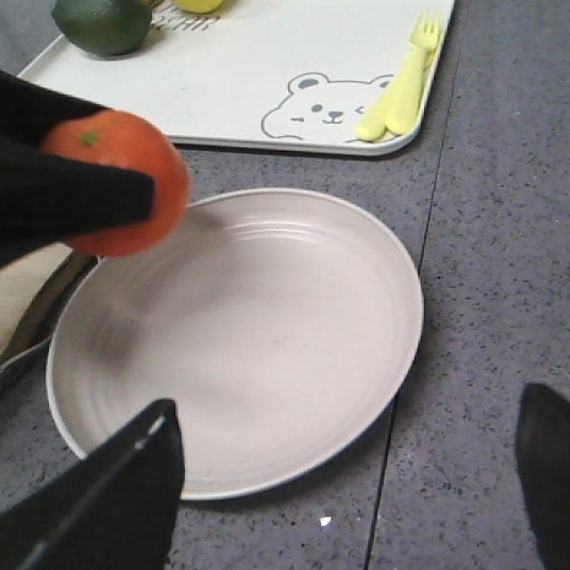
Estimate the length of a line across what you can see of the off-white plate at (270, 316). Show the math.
Real span ≈ 19.1 cm
Opposite edges: (71, 448), (403, 245)
Span in the image = √((403 - 71)² + (448 - 245)²) = 389 px
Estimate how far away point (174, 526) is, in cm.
10.5
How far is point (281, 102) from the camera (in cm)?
49.2
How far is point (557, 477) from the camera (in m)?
0.096
